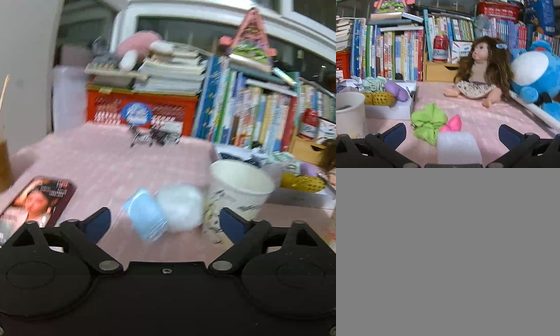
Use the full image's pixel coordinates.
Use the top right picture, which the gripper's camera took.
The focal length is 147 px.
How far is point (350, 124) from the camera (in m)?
0.165
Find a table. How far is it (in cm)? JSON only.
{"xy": [475, 113], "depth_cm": 37.9}
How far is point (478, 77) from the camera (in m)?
0.489
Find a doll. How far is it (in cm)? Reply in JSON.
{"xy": [480, 73], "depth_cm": 48.6}
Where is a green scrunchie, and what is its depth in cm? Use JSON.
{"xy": [427, 121], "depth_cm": 25.3}
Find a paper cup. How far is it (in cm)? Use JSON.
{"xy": [345, 113], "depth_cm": 15.4}
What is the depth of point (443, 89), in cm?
55.2
